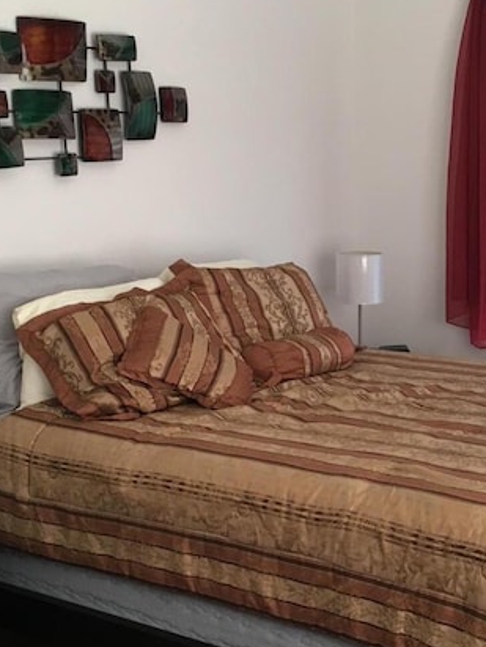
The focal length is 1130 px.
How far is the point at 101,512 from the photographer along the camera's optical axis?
2.86 metres

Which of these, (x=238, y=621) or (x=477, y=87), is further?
(x=477, y=87)

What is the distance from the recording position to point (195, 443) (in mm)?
2838

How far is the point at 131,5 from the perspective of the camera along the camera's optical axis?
12.8 ft

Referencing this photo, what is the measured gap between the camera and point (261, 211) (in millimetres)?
4542

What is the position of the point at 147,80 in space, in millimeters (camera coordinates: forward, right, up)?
(3927, -333, 846)

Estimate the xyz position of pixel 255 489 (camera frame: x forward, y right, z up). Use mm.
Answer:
(2601, 30, -380)

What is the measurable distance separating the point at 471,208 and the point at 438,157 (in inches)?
11.5

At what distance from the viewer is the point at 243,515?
260cm

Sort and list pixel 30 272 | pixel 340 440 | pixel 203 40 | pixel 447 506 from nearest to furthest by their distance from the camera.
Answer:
pixel 447 506
pixel 340 440
pixel 30 272
pixel 203 40

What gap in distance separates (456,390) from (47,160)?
1492mm

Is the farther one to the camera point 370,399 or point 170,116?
point 170,116

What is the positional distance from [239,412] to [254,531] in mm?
622

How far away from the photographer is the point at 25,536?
303 centimetres

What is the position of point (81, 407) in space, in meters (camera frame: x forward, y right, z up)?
(3.10, -0.44, -0.23)

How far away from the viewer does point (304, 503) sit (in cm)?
251

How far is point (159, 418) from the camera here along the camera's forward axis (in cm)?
310

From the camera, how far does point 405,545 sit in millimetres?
2335

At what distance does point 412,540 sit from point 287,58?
2736 millimetres

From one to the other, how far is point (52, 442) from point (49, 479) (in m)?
0.10

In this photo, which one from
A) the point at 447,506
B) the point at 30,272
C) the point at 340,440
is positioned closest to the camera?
the point at 447,506

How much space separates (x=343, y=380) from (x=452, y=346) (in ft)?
4.49

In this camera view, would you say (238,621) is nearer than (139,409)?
Yes
